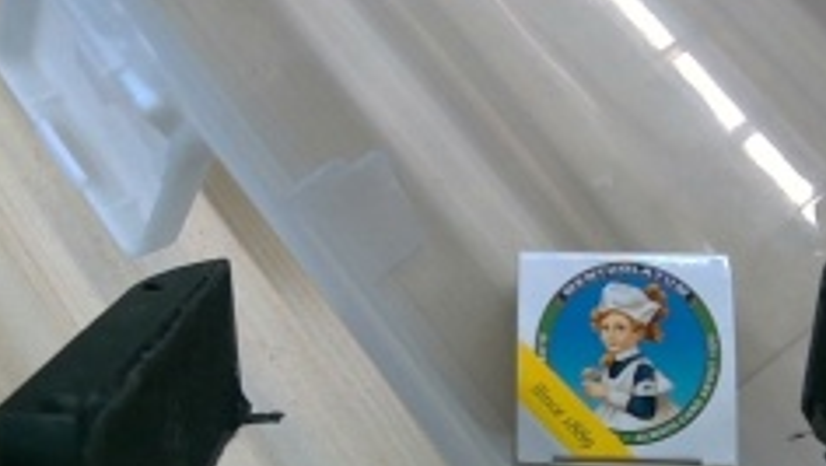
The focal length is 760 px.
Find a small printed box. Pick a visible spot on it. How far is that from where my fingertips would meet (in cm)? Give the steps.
Where the fingertips would meet: at (517, 303), depth: about 11.2 cm
Small printed box: at (624, 369), depth: about 15.8 cm
Forward = object depth - fingertip depth = 15.8 - 11.2 = 4.6 cm
Right of the fingertips: about 2.6 cm
Down from the fingertips: about 1.7 cm
Total distance = sqrt(forward^2 + right^2 + down^2) = sqrt(4.6^2 + 2.6^2 + 1.7^2) = 5.6 cm
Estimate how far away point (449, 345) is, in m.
0.23
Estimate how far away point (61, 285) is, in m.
0.23
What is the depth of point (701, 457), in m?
0.16
